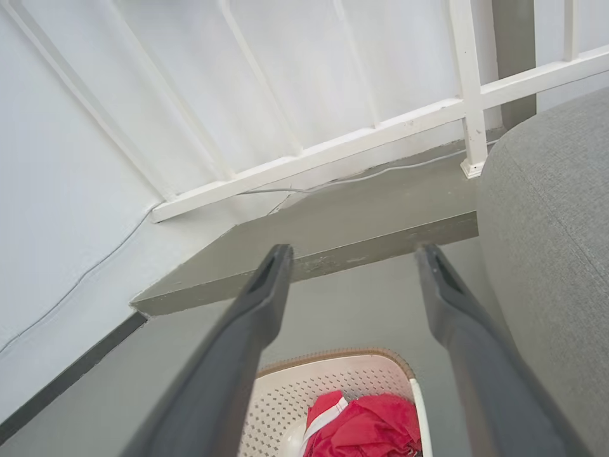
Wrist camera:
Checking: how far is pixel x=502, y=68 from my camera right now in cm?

73.8 cm.

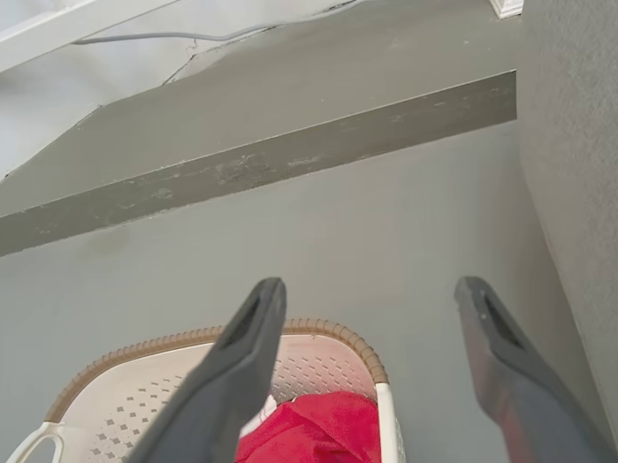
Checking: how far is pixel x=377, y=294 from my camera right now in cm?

45.7 cm.

